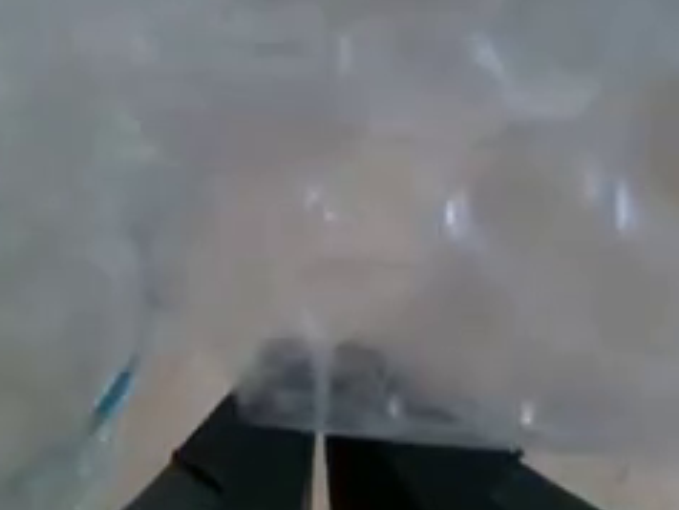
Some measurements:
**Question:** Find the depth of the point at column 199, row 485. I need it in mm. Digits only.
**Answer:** 70

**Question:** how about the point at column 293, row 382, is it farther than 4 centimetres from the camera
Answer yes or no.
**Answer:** yes

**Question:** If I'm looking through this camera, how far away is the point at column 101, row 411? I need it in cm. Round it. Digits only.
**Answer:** 25

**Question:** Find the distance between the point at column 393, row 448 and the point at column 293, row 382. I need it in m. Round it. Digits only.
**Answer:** 0.02

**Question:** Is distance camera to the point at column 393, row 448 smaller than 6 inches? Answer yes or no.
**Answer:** yes

